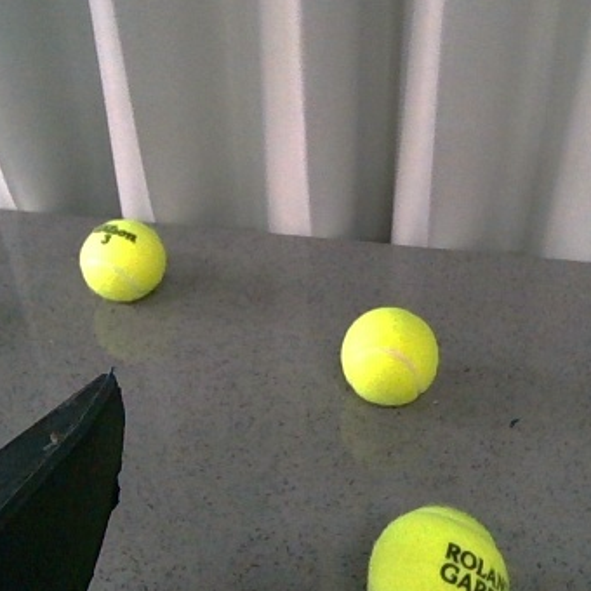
**Please say if the ball marked Roland Garros @ x=437, y=577 is on the left or right of the tool.**
right

**How far does the TCP still need to travel forward to reach the level of the ball marked Roland Garros @ x=437, y=577, in millimetres? Number only.**
109

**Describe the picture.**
Three yellow tennis balls sit on a speckled grey surface in front of a pale curtain, with a dark gripper part at the lower left.

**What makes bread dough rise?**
Yeast

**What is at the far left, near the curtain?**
A yellow tennis ball

